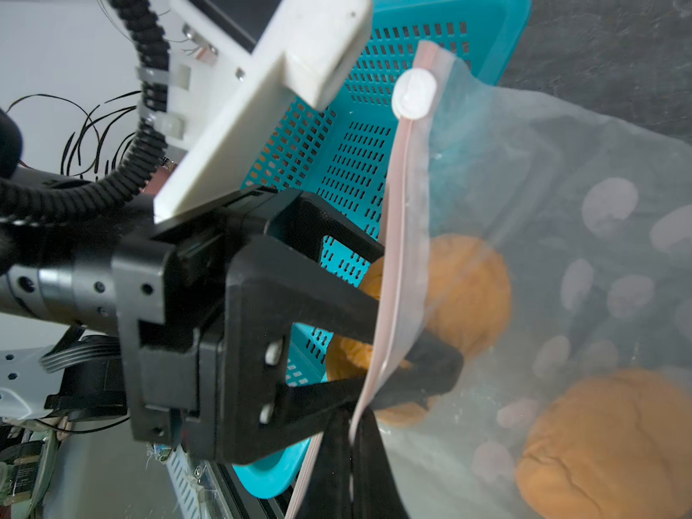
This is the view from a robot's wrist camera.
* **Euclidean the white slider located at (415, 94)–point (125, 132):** 64cm
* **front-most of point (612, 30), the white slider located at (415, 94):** the white slider located at (415, 94)
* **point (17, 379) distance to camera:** 29cm
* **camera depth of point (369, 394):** 8cm
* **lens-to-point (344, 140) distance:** 38cm
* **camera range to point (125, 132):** 54cm
